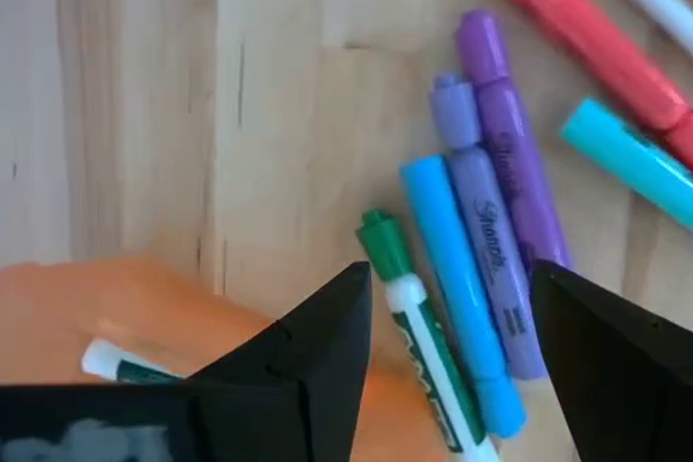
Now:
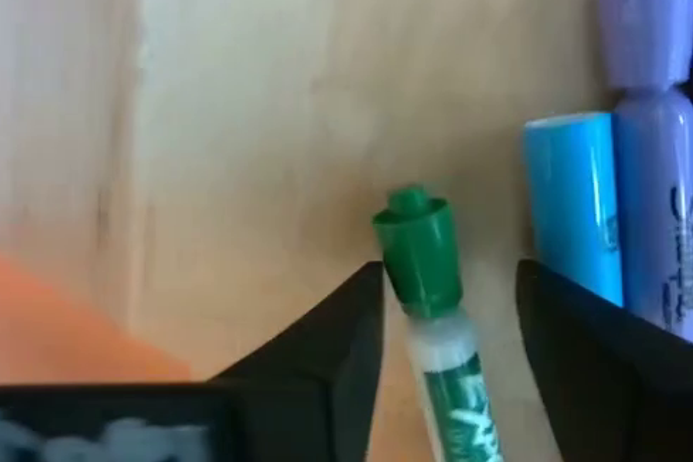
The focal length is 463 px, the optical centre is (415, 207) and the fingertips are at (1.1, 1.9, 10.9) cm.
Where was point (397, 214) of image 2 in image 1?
[367, 225]
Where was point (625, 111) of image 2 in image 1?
[453, 159]
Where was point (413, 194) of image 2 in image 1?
[374, 213]
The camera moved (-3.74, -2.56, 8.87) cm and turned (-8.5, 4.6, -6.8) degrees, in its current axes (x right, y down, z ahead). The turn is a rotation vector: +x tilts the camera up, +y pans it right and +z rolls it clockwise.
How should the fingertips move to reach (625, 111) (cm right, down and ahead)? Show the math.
Same point in image 1: (453, 159)
Lens distortion: small
With the camera's turn undone = (453, 159) rotated by (8.5, -4.6, 6.8) degrees = (426, 91)
Parallax in x = 426 - 625 = -199 px
Pixels from centre = 426 - 415 = 11 px
Depth = (focal length × move right - pixels from centre × move ahead) / parallax = (463 × (-3.74) - 11 × 8.87) / (-199) = (-1731.62 - 97.57) / (-199) = -1829.19 / (-199) = 9.2 cm
Right of the camera = (x - centre x) × depth / focal length = (625 - 415) × 9.2 / 463 = 4.2 cm
Down from the camera = (y - centre y) × depth / focal length = (111 - 207) × 9.2 / 463 = -1.9 cm
Offset = (right, down, depth) - fingertips = (4.2, -1.9, 9.2) - (1.1, 1.9, 10.9) = (3.1, -3.8, -1.7) cm
Between the fingers? no
